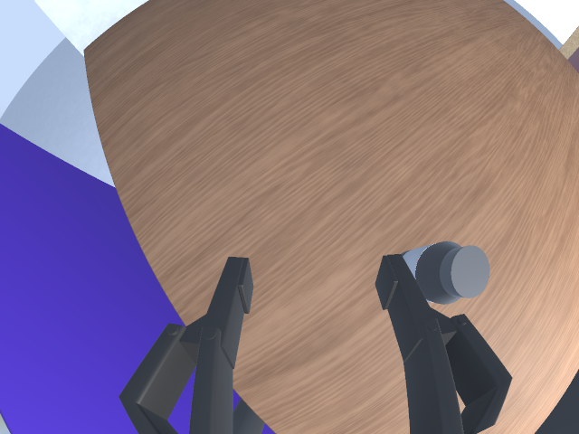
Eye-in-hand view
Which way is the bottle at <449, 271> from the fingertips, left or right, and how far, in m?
0.074 meters to the right.
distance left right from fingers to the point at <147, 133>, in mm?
189 millimeters to the left.
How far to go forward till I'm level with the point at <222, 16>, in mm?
340 millimeters.
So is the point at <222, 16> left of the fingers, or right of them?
Left.
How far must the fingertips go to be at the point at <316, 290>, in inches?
3.4 inches.
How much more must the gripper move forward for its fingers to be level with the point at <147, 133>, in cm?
17.7 centimeters.
